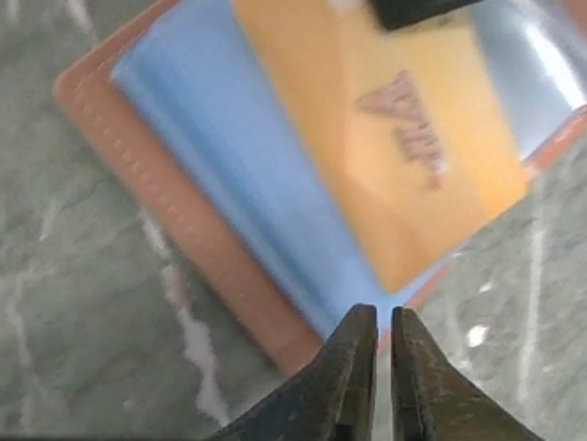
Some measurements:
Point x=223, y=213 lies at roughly 161mm from the camera.
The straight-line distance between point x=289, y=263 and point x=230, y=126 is 35mm.
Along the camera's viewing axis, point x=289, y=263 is 168mm out.
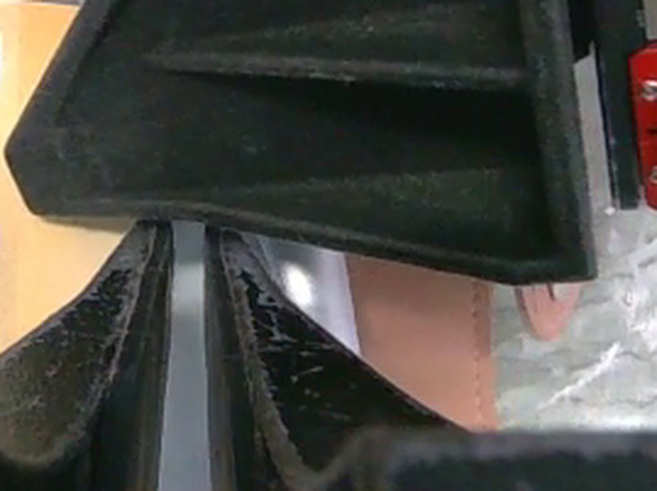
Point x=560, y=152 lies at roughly 98mm from the camera.
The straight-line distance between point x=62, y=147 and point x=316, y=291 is 58mm.
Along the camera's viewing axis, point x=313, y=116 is 116mm out.
